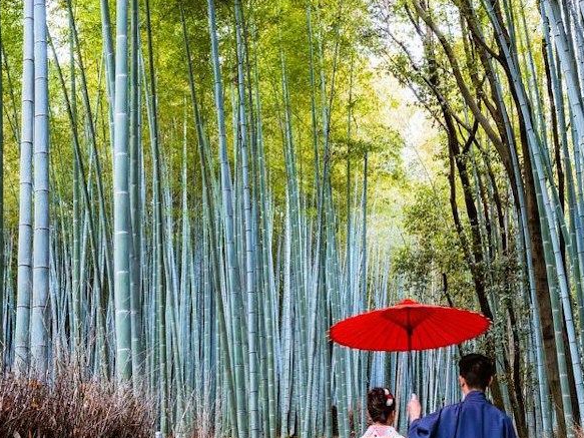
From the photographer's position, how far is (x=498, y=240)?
1172cm

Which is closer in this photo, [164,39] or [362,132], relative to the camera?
[164,39]

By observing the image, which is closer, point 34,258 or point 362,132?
point 34,258

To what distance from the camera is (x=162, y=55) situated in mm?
9756

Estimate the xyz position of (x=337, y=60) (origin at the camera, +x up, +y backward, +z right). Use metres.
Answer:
(1.74, -10.94, 0.51)

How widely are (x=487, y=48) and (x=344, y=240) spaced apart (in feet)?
18.8

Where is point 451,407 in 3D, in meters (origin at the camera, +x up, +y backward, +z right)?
(-0.65, -3.32, 0.55)

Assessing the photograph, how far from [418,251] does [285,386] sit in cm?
394

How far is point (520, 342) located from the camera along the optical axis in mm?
11933

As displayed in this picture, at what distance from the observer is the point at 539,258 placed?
30.0ft

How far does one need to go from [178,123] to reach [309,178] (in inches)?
88.2

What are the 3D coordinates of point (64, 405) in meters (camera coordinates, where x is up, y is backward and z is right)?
(-0.56, -3.04, -0.68)

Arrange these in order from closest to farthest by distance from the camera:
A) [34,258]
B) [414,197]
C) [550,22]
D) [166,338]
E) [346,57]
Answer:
[34,258]
[550,22]
[166,338]
[346,57]
[414,197]

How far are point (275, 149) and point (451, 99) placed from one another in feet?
7.94

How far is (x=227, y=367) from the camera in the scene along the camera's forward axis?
7321 mm

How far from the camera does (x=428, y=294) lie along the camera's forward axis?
1495 cm

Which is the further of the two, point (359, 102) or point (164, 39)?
point (359, 102)

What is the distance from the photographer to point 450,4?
10.7 m

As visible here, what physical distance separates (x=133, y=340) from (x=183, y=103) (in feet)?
22.5

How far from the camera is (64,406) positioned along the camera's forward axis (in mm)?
3039

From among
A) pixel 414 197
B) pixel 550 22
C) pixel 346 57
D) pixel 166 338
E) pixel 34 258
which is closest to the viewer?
pixel 34 258

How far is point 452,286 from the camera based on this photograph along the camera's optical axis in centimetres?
1325

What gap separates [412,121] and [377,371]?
4.26 metres
